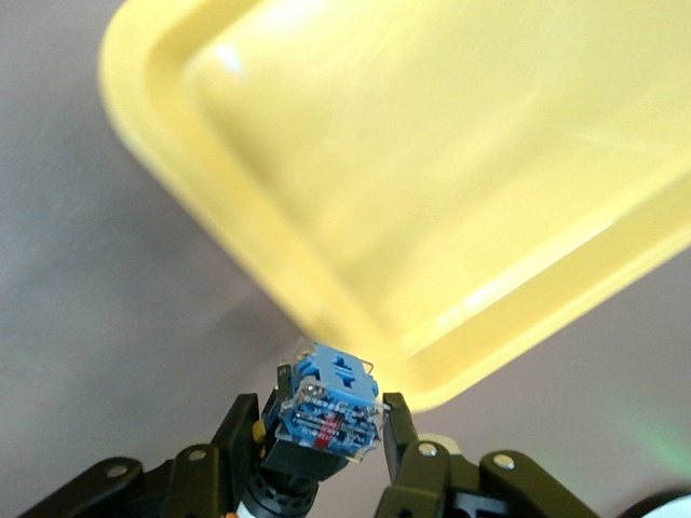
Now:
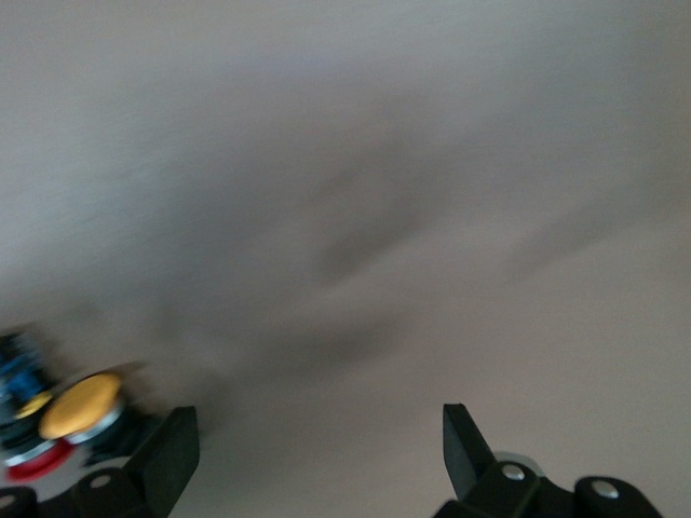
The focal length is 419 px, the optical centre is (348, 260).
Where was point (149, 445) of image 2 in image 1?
on the gripper
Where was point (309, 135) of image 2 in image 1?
out of view
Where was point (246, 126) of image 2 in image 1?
out of view
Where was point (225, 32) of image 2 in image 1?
out of view
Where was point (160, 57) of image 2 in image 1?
out of view
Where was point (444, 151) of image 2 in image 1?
[50, 357]
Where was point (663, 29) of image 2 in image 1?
[178, 253]
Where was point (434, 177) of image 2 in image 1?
[53, 374]
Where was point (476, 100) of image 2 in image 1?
[56, 321]
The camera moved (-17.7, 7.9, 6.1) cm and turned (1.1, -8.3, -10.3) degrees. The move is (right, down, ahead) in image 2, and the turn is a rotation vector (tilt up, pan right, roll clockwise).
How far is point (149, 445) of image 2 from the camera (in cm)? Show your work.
In image 1: it moves with the camera, so can't triangulate
Estimated depth ≈ 12.0 cm
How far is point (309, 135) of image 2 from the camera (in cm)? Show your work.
In image 1: out of view, so can't triangulate
Estimated depth ≈ 18.1 cm
